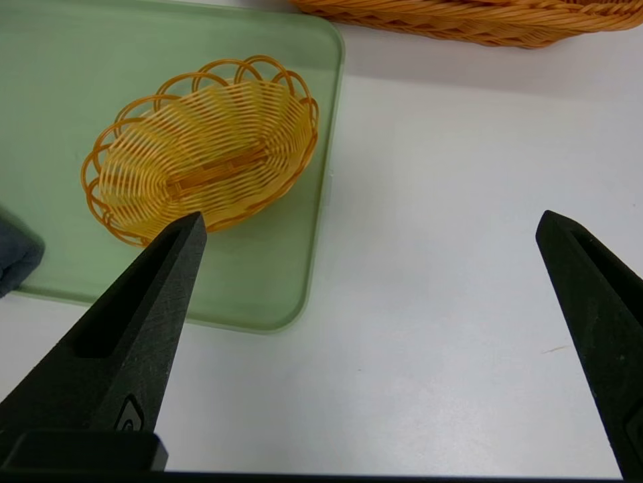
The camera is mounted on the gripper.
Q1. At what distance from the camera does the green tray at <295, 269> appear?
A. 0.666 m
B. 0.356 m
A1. B. 0.356 m

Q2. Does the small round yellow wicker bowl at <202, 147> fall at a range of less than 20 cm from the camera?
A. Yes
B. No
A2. B. No

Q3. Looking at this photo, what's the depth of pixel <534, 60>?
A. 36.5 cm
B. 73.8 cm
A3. A. 36.5 cm

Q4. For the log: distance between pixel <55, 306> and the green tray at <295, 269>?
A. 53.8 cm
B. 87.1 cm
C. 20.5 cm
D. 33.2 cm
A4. C. 20.5 cm

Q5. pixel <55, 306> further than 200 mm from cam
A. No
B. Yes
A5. B. Yes

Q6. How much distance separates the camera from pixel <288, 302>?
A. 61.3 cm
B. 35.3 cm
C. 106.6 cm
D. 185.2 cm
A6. B. 35.3 cm

